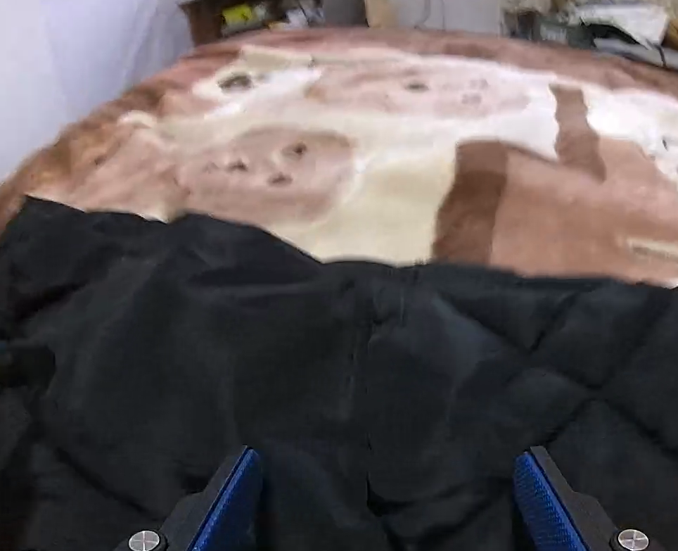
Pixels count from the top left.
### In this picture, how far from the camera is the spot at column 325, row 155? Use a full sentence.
The camera sees the spot at column 325, row 155 at a depth of 50.8 centimetres.

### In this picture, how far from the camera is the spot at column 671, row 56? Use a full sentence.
The camera sees the spot at column 671, row 56 at a depth of 104.6 centimetres.

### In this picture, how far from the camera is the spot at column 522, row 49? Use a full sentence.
The camera sees the spot at column 522, row 49 at a depth of 86.5 centimetres.

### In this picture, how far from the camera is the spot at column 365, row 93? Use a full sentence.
The camera sees the spot at column 365, row 93 at a depth of 68.4 centimetres.

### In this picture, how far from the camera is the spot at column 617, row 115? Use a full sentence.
The camera sees the spot at column 617, row 115 at a depth of 54.8 centimetres.

